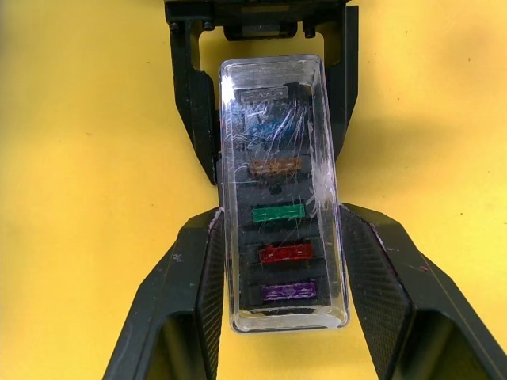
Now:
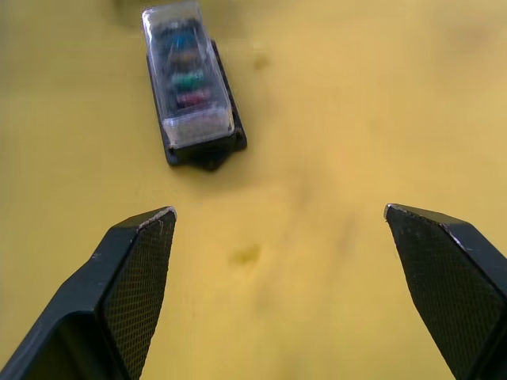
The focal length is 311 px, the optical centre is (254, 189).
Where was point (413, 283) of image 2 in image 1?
on the gripper
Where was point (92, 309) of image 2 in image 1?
on the gripper
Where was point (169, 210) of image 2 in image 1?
on the gripper
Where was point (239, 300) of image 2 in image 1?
out of view
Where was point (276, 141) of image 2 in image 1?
hidden
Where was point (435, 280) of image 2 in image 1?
on the gripper
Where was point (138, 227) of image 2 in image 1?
on the gripper
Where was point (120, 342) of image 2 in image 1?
on the gripper
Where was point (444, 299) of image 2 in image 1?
on the gripper
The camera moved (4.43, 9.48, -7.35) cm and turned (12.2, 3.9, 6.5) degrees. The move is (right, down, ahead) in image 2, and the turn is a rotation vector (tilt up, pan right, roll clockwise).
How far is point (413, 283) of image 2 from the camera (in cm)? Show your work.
Match in image 1: it moves with the camera, so can't triangulate
Depth: about 8.7 cm
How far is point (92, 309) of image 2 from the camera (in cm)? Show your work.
Match in image 1: it moves with the camera, so can't triangulate
Depth: about 5.5 cm
